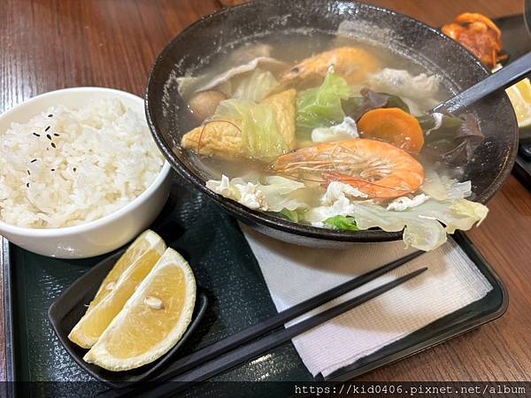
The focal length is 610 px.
Question: Along its longest axis, how long is the lemon wedge at pixel [149, 317]?
Answer: 2.7 inches.

Question: Would you say the lemon wedge at pixel [149, 317] is wider than 0.8 inches? Write 1 for yes and 0 for no.
Answer: 1

Question: Camera distance of the cooked shrimp at pixel [357, 166]?
Answer: 14.0 inches.

Question: Length of the carrot slice?
Answer: 1.6 inches.

